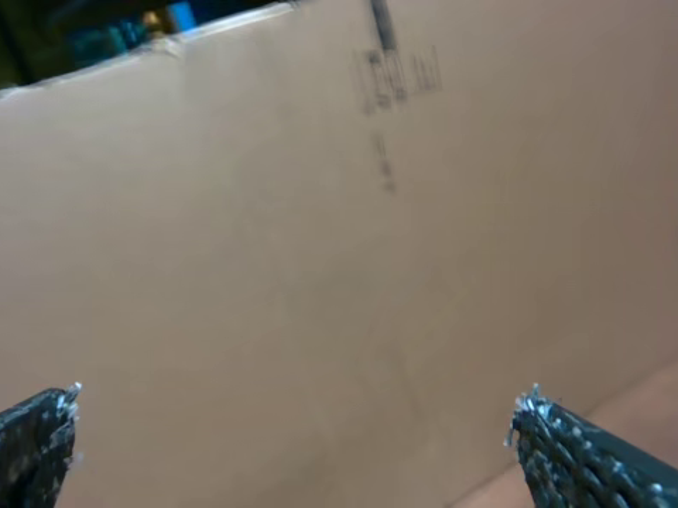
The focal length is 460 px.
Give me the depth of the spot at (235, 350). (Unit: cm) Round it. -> 55 centimeters
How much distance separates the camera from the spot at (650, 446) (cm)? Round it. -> 75 centimeters
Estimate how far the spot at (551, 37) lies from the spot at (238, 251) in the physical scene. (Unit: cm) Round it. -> 51 centimeters
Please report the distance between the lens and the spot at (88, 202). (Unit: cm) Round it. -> 45 centimeters
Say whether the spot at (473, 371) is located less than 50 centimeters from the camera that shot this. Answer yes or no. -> No
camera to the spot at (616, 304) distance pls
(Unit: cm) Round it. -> 81 centimeters
